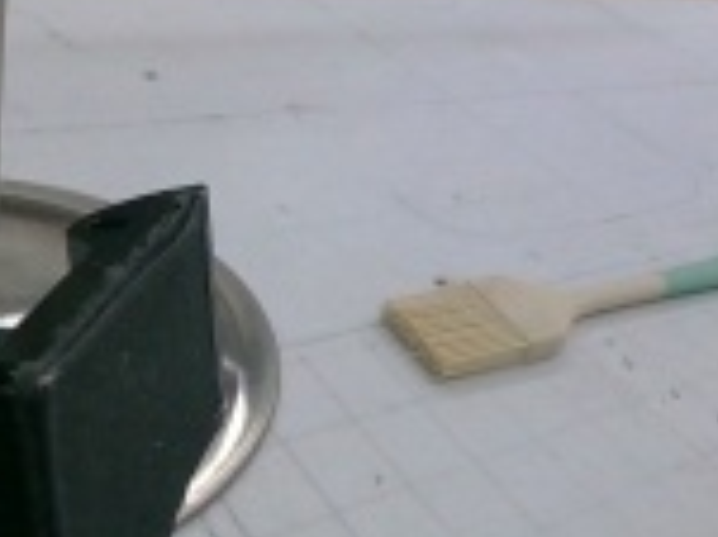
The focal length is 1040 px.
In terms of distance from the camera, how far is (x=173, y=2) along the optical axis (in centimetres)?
47.2

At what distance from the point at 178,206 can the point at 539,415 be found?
0.186 metres

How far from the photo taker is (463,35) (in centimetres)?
51.6

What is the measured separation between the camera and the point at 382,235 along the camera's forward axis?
0.331 m

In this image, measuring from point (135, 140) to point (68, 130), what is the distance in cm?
2.1

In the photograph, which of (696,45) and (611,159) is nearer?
(611,159)

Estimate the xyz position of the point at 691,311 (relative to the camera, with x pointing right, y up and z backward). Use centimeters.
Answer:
(10.8, -1.4, -32.6)

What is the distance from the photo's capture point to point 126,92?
0.383 metres

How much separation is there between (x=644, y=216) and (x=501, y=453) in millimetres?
160

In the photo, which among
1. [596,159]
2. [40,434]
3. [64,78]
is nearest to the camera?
[40,434]

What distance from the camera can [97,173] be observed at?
0.331 meters

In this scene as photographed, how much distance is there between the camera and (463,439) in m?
0.253

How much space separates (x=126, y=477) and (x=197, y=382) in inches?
0.63

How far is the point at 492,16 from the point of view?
55.2cm

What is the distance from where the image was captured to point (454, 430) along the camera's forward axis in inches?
10.10

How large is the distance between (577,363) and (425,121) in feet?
0.509

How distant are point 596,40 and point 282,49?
20.0 cm

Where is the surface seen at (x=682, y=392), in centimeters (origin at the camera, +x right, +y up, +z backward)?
(9.2, -3.5, -28.6)

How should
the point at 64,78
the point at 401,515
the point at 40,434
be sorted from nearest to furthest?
the point at 40,434, the point at 401,515, the point at 64,78

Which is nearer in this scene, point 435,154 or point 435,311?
point 435,311

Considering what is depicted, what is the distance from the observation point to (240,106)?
1.284ft

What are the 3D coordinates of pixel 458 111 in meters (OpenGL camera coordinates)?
(0.043, 0.066, -0.430)

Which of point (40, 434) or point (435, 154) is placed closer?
point (40, 434)
